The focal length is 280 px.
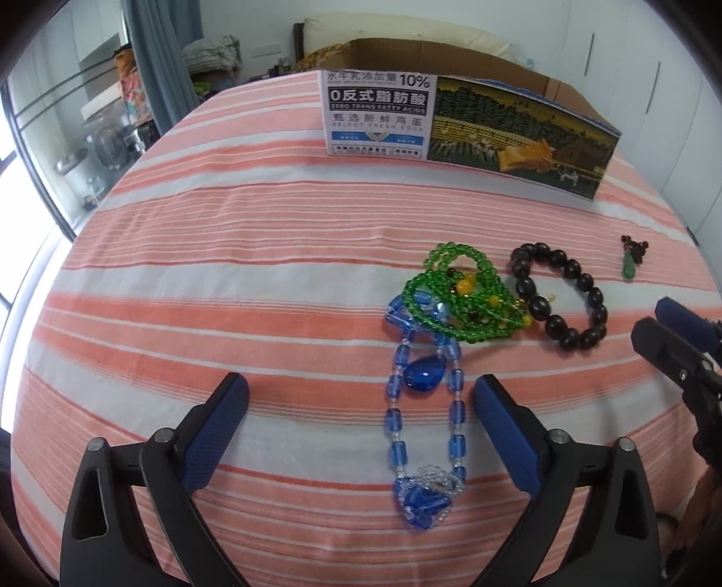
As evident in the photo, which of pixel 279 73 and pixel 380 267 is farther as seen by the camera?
pixel 279 73

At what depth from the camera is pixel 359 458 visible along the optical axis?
0.10m

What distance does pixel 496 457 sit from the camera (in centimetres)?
9.3

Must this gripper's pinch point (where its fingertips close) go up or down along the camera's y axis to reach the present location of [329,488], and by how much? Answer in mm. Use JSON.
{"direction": "down", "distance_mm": 39}

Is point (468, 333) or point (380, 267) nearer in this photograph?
point (468, 333)

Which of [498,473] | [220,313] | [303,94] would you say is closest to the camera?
[498,473]

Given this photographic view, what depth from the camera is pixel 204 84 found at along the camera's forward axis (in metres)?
1.34

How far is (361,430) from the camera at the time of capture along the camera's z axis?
0.339 ft

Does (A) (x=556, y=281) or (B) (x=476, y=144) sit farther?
(B) (x=476, y=144)

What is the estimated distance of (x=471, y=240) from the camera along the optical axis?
0.16 meters

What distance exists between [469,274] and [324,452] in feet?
0.37

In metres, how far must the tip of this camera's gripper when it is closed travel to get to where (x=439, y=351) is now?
0.04

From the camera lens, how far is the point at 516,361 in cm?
11.7

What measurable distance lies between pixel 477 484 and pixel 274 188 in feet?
0.73

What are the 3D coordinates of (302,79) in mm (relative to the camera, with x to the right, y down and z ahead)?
(-117, -460, 441)

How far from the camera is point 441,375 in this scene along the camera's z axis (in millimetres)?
112

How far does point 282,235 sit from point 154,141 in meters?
1.76

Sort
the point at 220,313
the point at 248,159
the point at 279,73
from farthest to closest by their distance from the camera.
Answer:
the point at 279,73 > the point at 248,159 > the point at 220,313

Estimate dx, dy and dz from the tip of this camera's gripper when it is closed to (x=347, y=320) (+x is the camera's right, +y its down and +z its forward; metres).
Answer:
(-0.005, -0.025, 0.001)

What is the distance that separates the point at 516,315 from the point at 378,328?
0.07 meters

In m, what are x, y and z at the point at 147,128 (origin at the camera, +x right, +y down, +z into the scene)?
(-1.231, -0.996, 1.039)

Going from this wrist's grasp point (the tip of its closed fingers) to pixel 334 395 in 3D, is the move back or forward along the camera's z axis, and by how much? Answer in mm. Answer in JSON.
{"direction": "back", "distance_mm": 19}

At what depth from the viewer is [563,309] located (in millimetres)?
133

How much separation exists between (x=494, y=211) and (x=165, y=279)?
232 mm

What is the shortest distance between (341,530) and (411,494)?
3.1 cm

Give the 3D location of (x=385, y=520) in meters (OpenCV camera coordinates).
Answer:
(0.010, 0.085, 0.082)

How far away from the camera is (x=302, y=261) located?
15.3cm
